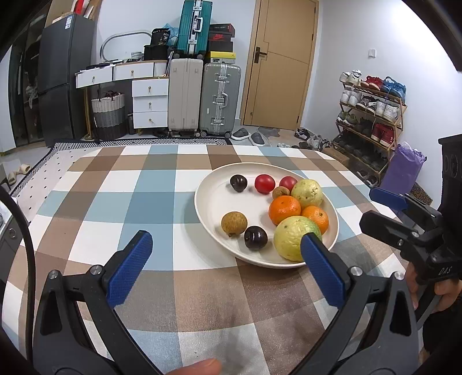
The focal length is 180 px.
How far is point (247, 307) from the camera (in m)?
0.13
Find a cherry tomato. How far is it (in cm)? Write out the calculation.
Location: (265, 184)
Opposite edges: (257, 190), (271, 176)
Apparent size = √((271 − 257)² + (190 − 176)²) = 20 px
Real size ≈ 3.0 cm
Depth = focal length × real size / apparent size = 180 × 3.0 / 20 = 27.0 cm
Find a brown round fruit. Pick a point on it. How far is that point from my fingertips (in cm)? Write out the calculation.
Where the fingertips would meet: at (225, 227), depth ≈ 13.1 cm
Brown round fruit: at (233, 221), depth ≈ 18.7 cm
Forward = object depth − fingertip depth = 18.7 − 13.1 = 5.6 cm
Right of the fingertips ≈ 0.8 cm
Down from the fingertips ≈ 0.9 cm
Total distance = √(forward² + right² + down²) = √(5.6² + 0.8² + 0.9²) = 5.7 cm
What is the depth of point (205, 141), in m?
1.61
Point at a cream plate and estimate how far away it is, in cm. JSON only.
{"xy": [215, 198], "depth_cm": 24.6}
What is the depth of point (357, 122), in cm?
127.3
